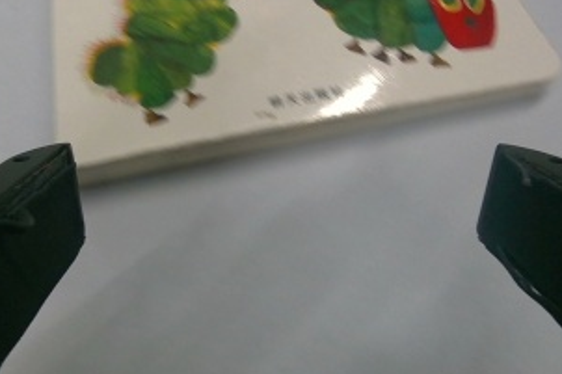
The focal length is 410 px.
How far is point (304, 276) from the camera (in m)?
0.128
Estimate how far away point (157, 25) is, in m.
0.148
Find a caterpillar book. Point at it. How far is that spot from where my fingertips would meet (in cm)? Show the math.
Where the fingertips would meet: at (291, 169), depth ~ 11.2 cm
Caterpillar book: at (270, 41), depth ~ 14.7 cm
Forward = object depth - fingertip depth = 14.7 - 11.2 = 3.5 cm
Right of the fingertips ~ -0.4 cm
Down from the fingertips ~ -4.6 cm
Distance = sqrt(forward**2 + right**2 + down**2) = sqrt(3.5**2 + (-0.4)**2 + (-4.6)**2) = 5.8 cm
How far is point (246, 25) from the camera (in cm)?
14.9
